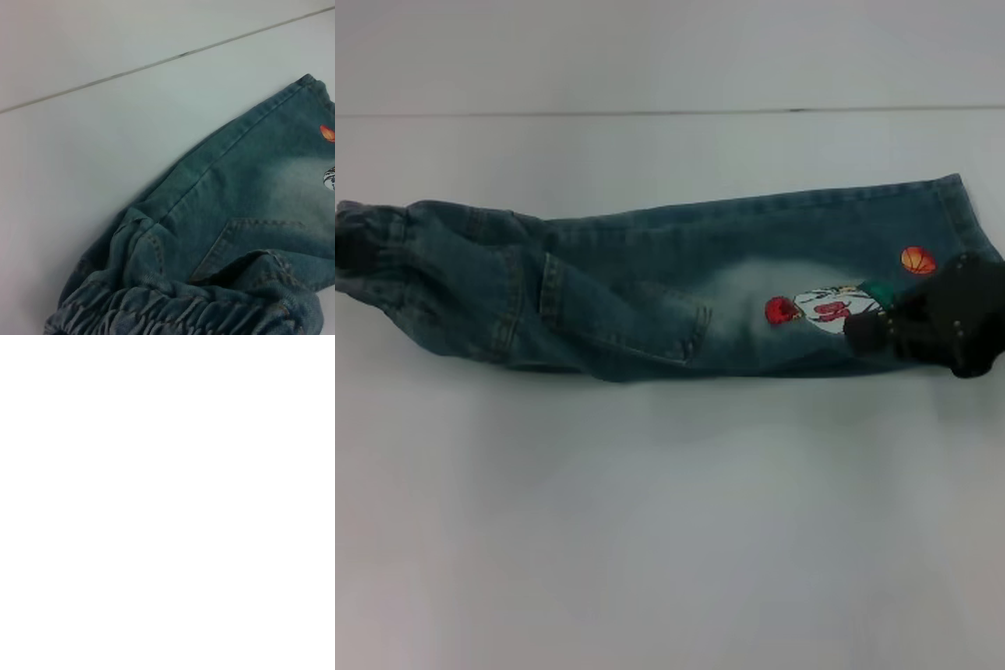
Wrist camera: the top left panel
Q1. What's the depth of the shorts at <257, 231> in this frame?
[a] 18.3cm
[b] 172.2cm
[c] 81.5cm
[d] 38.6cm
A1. d

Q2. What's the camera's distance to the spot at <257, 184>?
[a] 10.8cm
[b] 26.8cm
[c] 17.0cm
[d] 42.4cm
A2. d

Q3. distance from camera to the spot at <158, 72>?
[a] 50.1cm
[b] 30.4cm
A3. a

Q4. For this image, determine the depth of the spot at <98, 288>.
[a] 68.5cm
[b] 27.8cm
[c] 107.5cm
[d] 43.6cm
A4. b

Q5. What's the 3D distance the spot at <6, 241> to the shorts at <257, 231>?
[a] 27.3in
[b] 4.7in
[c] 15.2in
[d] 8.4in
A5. d

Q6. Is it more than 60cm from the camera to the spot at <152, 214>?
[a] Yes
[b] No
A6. b

